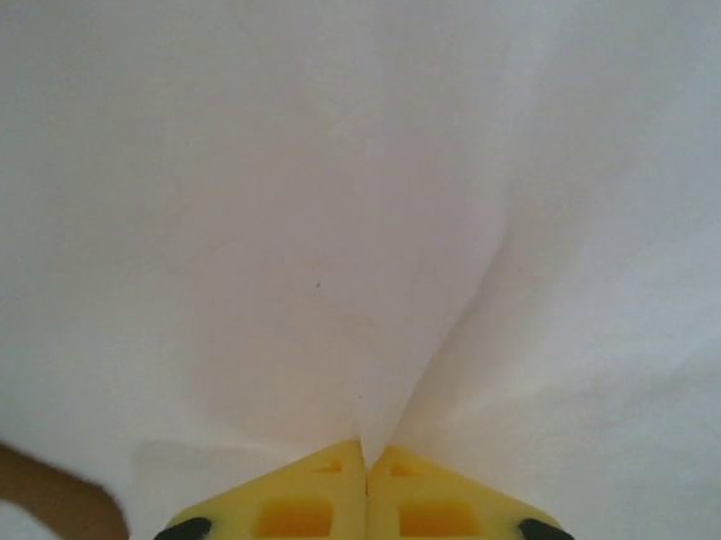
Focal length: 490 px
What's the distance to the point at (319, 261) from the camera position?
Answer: 8.1 centimeters
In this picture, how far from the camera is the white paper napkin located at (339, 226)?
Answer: 7.9 centimeters
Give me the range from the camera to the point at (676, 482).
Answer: 8.8 centimeters
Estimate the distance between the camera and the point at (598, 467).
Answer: 8.8 centimeters
